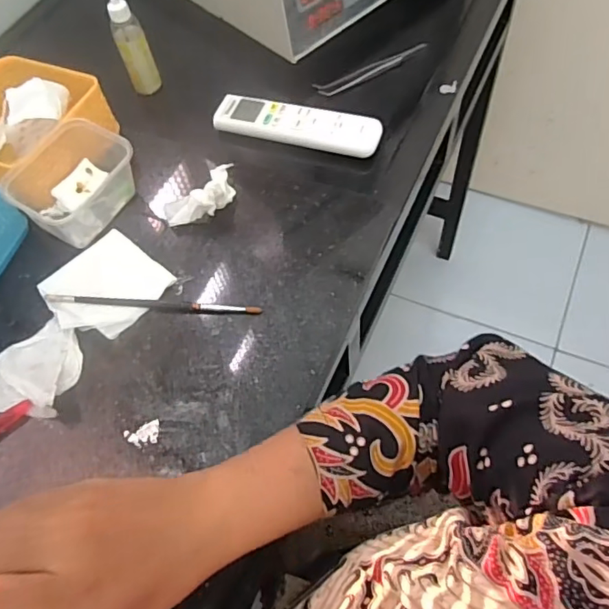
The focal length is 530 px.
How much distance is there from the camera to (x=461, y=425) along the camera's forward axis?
309 mm

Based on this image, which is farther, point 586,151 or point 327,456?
point 586,151

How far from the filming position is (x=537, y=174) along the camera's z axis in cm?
136.3

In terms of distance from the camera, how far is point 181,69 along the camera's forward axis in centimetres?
67.6

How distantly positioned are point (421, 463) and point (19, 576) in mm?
228

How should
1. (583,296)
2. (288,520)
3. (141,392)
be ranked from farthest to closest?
(583,296) → (141,392) → (288,520)

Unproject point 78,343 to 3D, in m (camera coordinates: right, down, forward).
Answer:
(-0.191, 0.033, 0.452)

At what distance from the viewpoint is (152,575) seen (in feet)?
0.844

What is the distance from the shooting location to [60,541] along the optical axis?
9.56 inches

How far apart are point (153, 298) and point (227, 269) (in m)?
0.068

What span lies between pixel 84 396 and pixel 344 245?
0.825ft

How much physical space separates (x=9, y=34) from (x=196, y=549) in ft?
2.410

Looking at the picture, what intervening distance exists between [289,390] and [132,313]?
0.509 feet

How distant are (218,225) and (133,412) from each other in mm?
189

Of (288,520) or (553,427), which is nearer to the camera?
(553,427)

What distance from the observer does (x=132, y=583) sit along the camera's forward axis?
0.822 feet

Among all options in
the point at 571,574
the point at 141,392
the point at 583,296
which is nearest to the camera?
the point at 571,574

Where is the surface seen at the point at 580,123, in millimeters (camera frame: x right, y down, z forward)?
(657, -431, 1271)

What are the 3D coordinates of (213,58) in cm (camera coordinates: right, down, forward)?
(-11.5, -31.2, 67.5)

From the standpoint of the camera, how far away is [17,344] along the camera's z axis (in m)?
0.453

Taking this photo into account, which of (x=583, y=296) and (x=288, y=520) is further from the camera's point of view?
(x=583, y=296)

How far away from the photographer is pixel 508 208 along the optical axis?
1419 millimetres

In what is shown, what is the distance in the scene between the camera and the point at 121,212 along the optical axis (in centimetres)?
52.0
